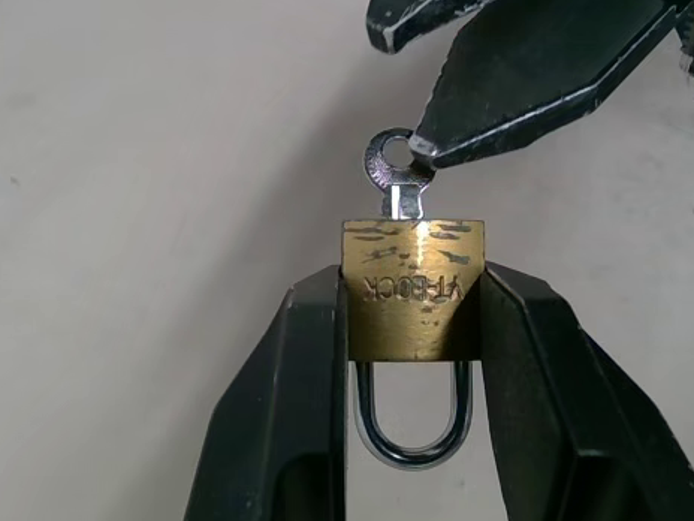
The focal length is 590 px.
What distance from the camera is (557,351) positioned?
0.070 meters

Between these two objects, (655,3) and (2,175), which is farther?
(2,175)

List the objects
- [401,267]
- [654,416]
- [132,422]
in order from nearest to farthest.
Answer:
1. [654,416]
2. [401,267]
3. [132,422]

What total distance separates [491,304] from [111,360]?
12.6 cm

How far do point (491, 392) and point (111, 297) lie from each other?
0.134m

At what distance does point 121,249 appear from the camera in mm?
192

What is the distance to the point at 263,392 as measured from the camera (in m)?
0.068

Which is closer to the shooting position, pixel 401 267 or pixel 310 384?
pixel 310 384

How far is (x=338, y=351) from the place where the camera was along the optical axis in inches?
2.89

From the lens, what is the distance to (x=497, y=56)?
0.098m

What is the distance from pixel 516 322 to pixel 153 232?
148 millimetres

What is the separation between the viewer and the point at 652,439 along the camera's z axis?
0.062 metres

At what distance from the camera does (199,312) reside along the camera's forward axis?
18.5 centimetres

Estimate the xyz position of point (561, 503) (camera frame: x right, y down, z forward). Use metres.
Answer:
(0.023, 0.026, 0.064)

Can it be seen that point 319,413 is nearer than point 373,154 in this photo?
Yes

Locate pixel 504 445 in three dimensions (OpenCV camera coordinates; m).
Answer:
(0.022, 0.025, 0.082)

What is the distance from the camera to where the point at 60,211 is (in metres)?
0.196

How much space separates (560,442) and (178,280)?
0.486ft

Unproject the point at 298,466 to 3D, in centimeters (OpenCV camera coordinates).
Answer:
(-0.5, 2.1, 6.1)

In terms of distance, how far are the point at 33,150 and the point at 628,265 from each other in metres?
0.217

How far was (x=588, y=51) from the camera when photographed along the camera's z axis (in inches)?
3.73

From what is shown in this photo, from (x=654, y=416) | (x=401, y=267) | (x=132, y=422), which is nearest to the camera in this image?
(x=654, y=416)

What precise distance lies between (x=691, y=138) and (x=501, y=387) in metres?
0.220
